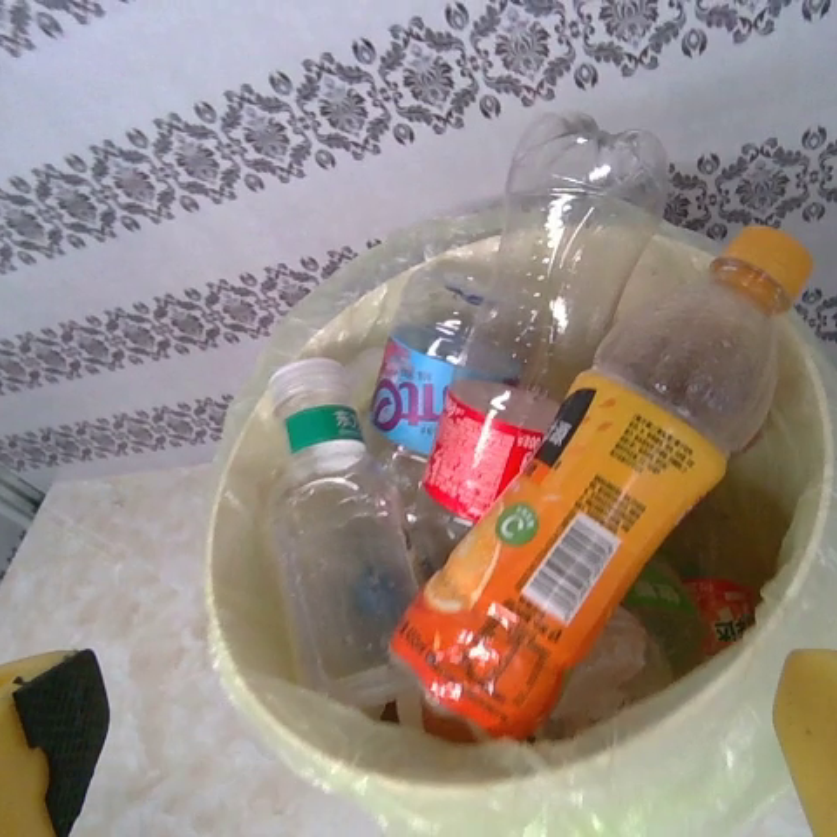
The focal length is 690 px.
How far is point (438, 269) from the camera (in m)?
0.364
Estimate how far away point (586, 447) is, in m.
0.233
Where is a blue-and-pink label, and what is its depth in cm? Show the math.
Location: (414, 382)
Opposite edges: (395, 442), (422, 354)
Size in pixels = √((422 - 395)² + (442 - 354)²) = 92 px
Physical size ≈ 4.6 cm
Distance from the camera = focal length × physical size / size in pixels = 690 × 4.6 / 92 = 34.5 cm
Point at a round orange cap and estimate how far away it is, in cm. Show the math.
Location: (768, 248)
Opposite edges: (739, 233), (807, 278)
Size in pixels = √((807 - 739)² + (278 - 233)²) = 82 px
Physical size ≈ 3.0 cm
Distance from the camera = focal length × physical size / size in pixels = 690 × 3.0 / 82 = 25.2 cm
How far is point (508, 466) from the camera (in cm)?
27.8
